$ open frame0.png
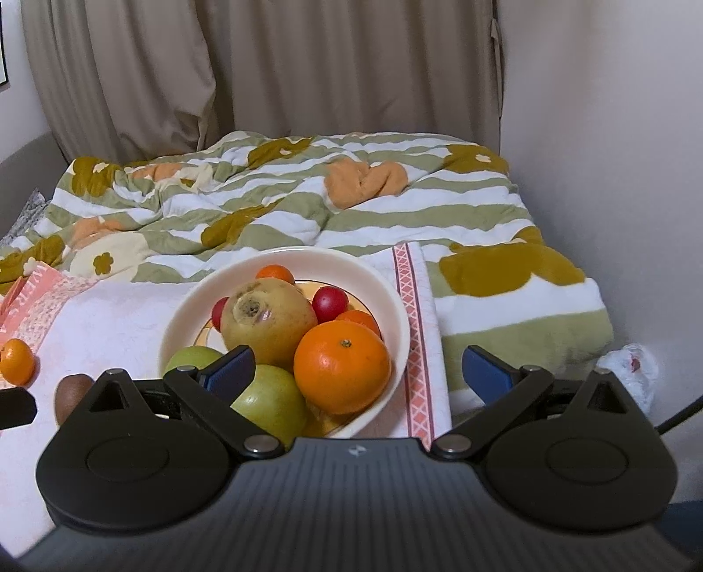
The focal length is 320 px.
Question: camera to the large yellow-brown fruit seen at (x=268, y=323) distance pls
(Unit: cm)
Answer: 20.4cm

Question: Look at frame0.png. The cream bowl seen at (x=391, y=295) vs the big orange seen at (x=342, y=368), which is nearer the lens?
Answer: the big orange

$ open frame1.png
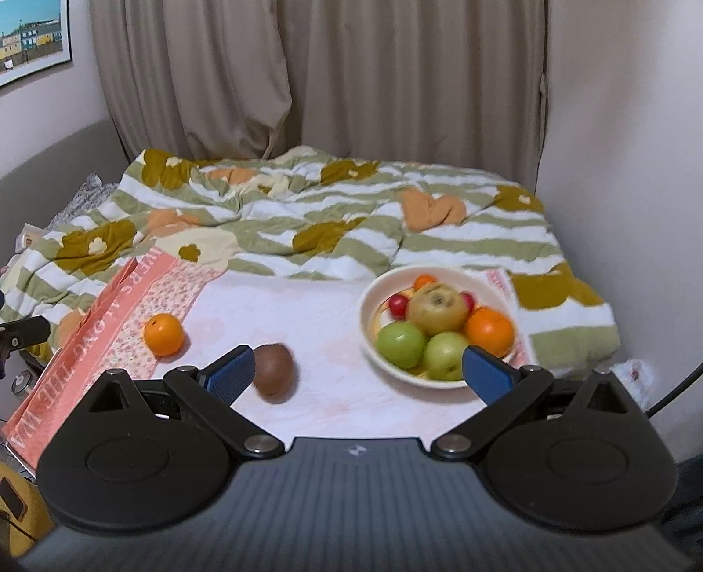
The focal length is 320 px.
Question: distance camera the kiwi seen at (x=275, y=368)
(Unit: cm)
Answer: 32.7cm

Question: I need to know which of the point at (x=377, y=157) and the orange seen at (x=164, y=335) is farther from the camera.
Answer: the point at (x=377, y=157)

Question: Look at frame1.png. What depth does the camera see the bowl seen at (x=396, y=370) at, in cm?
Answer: 32.3cm

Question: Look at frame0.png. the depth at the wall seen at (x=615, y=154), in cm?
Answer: 49.2cm

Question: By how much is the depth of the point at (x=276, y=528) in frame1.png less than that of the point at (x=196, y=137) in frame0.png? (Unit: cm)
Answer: 118.1cm

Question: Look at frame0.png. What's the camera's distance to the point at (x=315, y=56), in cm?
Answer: 107.4cm

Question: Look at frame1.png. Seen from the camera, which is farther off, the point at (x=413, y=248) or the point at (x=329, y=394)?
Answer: the point at (x=413, y=248)

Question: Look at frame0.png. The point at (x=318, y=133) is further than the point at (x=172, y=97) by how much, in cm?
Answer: 28.0cm

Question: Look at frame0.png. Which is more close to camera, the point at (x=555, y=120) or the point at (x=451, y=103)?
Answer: the point at (x=555, y=120)

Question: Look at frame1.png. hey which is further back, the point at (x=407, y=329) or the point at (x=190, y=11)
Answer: the point at (x=190, y=11)

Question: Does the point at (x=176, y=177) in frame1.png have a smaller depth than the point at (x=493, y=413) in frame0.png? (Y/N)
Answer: N

